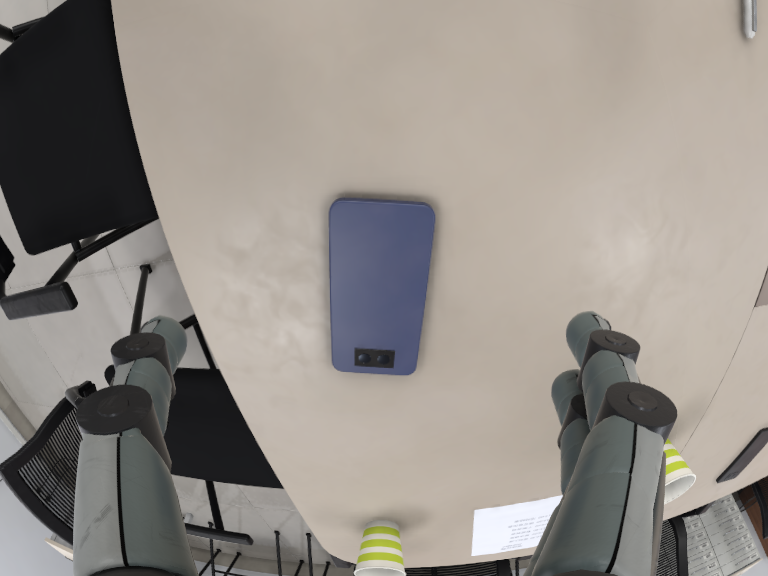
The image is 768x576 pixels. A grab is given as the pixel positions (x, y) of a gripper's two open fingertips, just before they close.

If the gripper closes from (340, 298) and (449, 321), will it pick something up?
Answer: No

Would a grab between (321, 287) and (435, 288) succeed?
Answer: Yes

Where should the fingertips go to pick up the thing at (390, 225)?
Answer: [[320, 290], [435, 297]]

